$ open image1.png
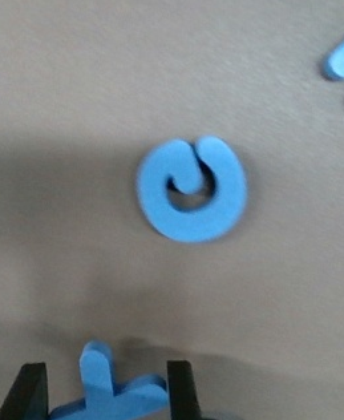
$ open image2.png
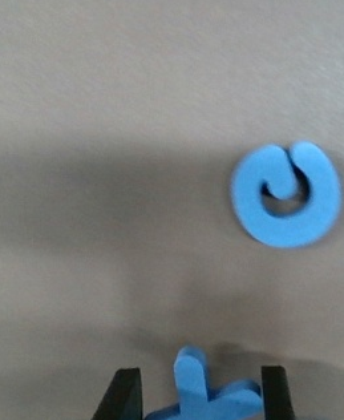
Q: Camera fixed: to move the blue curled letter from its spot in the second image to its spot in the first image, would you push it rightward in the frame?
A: no
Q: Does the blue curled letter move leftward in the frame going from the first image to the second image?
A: no
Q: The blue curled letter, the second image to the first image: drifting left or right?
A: left
